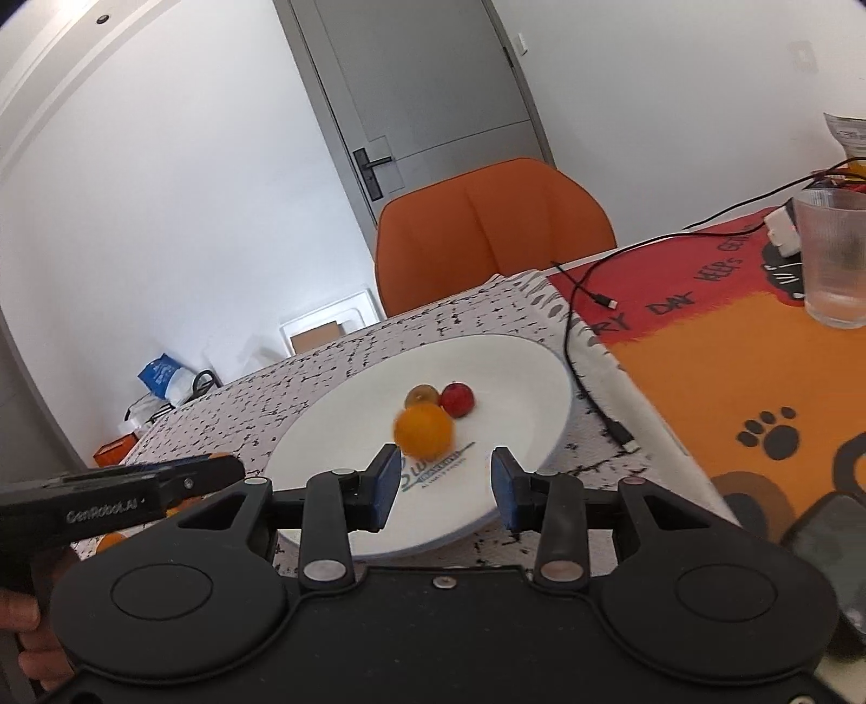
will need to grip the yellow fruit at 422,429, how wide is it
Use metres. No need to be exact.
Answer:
Approximately 0.04 metres.
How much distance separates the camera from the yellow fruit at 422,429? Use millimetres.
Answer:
242 millimetres from the camera.
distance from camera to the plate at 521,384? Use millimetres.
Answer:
Around 267 millimetres.
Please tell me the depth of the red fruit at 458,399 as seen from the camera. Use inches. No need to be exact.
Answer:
11 inches or so.
